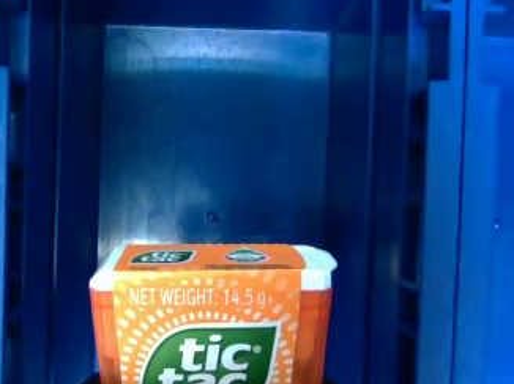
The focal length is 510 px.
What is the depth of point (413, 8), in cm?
11.1
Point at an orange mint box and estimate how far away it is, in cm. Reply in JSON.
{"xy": [210, 310], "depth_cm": 7.2}
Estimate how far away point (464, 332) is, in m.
0.102
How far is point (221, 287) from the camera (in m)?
0.072
